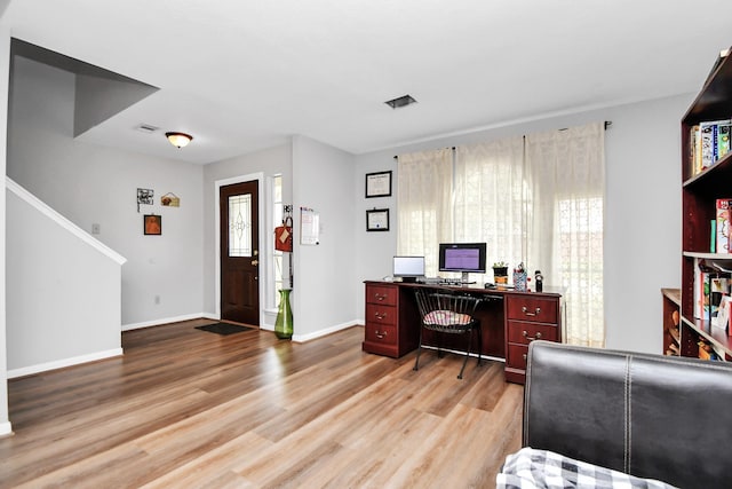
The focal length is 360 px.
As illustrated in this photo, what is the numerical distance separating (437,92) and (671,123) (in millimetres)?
2085

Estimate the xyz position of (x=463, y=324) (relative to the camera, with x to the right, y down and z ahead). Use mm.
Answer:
(877, 718, 3201)

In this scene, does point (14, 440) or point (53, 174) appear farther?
point (53, 174)

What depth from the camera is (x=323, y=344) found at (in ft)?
13.7

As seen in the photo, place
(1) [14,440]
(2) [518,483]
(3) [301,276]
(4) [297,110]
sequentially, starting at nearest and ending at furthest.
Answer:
(2) [518,483] → (1) [14,440] → (4) [297,110] → (3) [301,276]

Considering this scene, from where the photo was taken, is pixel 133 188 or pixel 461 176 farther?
pixel 133 188

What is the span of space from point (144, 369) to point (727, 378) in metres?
3.94

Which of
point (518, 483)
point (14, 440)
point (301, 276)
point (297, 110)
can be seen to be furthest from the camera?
point (301, 276)

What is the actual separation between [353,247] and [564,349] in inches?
157

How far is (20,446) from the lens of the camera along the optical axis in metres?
2.07

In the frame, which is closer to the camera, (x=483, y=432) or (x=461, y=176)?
(x=483, y=432)

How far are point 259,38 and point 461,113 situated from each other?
2.12 m

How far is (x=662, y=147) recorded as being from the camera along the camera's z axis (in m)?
3.17

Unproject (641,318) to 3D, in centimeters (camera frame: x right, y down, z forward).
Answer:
(248, 67, 322)

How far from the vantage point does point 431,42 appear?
233 cm

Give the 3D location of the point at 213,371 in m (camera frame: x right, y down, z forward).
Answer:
(-1.40, 1.16, 3.27)

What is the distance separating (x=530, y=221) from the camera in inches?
145

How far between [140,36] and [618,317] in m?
4.40

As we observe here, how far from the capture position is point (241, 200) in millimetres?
5230

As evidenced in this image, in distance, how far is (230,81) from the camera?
9.55 feet

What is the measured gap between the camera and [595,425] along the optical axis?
110cm

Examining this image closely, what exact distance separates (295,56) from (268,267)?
3076mm

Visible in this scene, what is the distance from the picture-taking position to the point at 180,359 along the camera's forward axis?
3.63 metres
